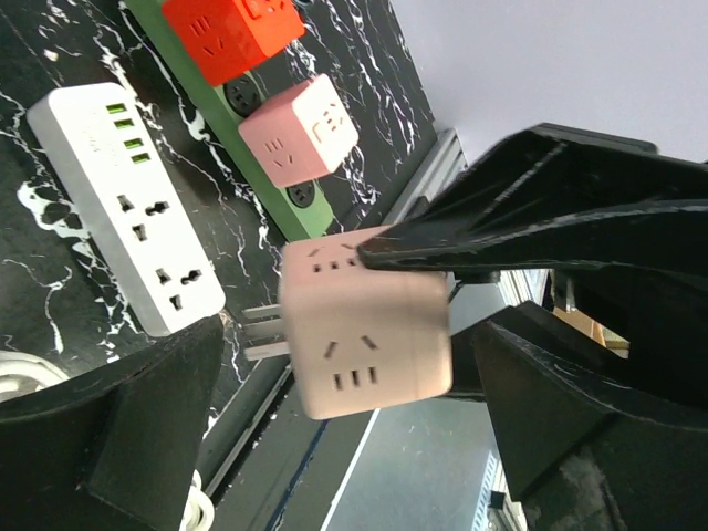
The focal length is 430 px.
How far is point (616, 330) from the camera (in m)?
0.177
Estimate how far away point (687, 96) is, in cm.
59.5
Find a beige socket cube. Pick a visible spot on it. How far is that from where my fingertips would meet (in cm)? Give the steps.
Where the fingertips would meet: at (350, 325), depth ≈ 14.9 cm
Beige socket cube: at (367, 334), depth ≈ 14.7 cm
Forward = object depth − fingertip depth = 14.7 − 14.9 = -0.2 cm
Right of the fingertips ≈ 0.6 cm
Down from the fingertips ≈ 0.3 cm
Distance = √(forward² + right² + down²) = √((-0.2)² + 0.6² + 0.3²) = 0.7 cm
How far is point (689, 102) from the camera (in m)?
0.599
